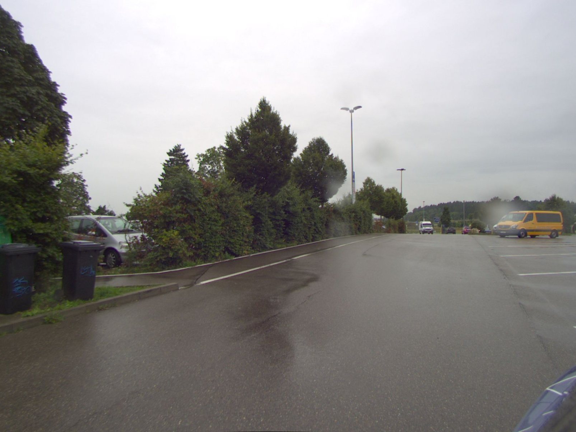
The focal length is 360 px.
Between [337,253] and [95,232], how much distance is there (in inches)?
325

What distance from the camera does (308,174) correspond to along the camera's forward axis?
21.8m

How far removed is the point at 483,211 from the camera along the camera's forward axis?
171ft

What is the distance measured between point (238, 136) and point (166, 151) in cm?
4453

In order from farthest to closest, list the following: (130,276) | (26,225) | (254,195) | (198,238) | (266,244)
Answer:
(254,195), (266,244), (198,238), (130,276), (26,225)

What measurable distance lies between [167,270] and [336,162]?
49.6 feet

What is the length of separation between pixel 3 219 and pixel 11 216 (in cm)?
11

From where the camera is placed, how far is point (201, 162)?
61.4 meters

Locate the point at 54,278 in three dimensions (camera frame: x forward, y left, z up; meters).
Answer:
(6.12, 4.12, -1.05)

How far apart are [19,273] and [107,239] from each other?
5.82 metres

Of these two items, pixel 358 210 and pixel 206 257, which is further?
pixel 358 210

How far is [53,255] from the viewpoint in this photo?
19.5 ft

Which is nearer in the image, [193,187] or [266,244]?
[193,187]

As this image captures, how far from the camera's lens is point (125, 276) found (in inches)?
331

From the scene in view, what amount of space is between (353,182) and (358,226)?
4.01 m

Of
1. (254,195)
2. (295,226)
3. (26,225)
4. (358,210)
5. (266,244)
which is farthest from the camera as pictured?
(358,210)

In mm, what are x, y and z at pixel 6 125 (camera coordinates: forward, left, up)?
(8069, 6622, 2039)

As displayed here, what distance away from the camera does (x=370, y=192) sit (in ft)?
118

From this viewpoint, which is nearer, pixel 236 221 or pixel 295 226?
pixel 236 221

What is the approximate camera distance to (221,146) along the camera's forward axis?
15869 mm

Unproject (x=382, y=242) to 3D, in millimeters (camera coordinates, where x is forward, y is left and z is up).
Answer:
(19055, -4952, -1330)

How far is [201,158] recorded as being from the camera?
61450mm

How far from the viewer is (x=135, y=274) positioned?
934cm
